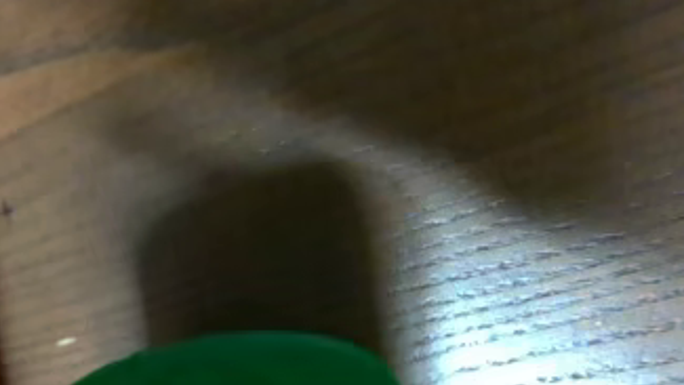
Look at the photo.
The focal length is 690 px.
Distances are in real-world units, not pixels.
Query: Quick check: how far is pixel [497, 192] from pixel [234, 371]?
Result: 2.4 in
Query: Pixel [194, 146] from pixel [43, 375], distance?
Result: 2.9 in
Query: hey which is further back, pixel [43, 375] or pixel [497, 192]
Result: Pixel [43, 375]
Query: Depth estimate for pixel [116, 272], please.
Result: 6.0 in
